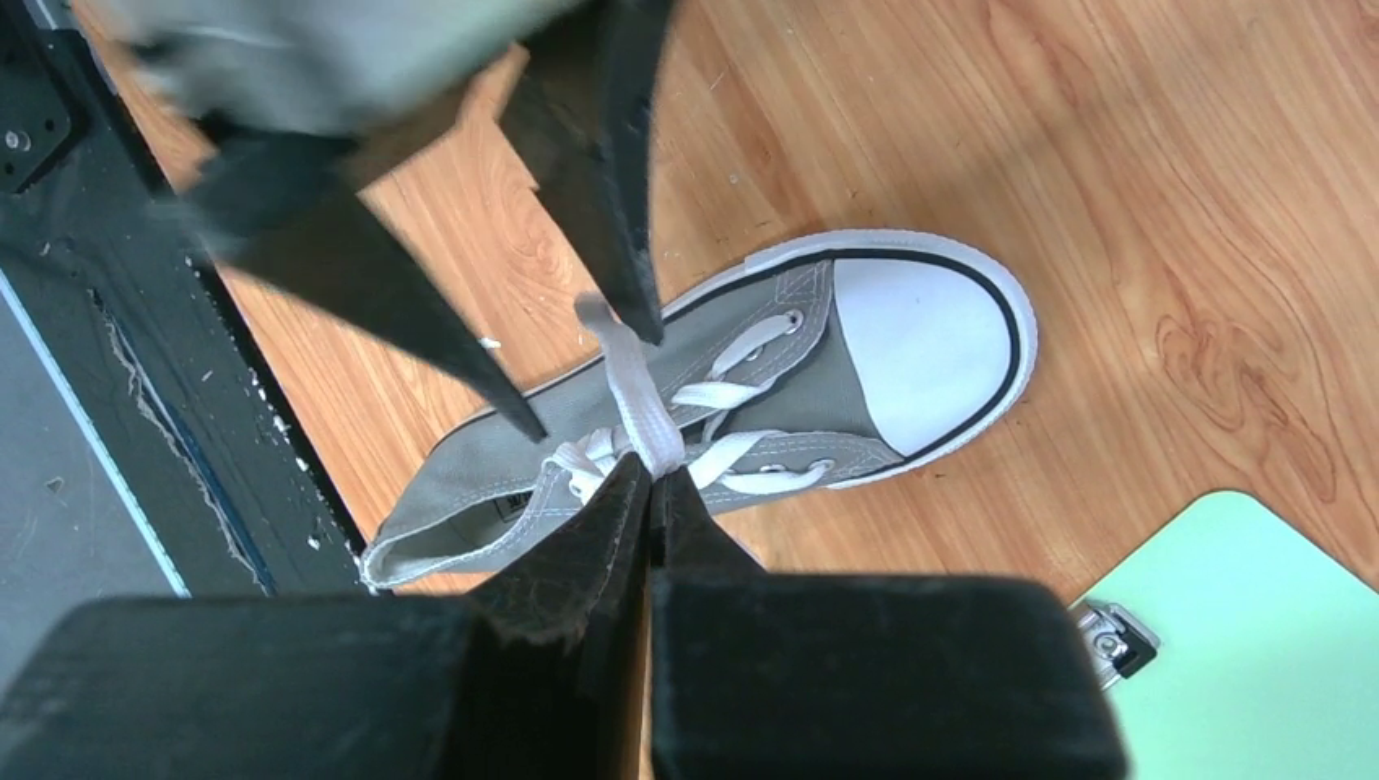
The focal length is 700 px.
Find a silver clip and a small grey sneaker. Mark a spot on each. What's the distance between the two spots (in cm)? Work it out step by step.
Silver clip: pixel (1122, 642), depth ≈ 25.4 cm
Small grey sneaker: pixel (839, 361), depth ≈ 22.8 cm
Offset in the image plane ≈ 15.1 cm
Depth offset = 25.4 − 22.8 = 2.6 cm
Straight-line distance = √(offset in the image plane² + depth offset²) = √(15.1² + 2.6²) = 15.3 cm
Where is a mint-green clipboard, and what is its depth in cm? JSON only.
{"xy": [1251, 702], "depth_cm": 25.1}
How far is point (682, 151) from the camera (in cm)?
27.7
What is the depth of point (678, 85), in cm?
27.2
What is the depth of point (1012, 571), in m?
0.27
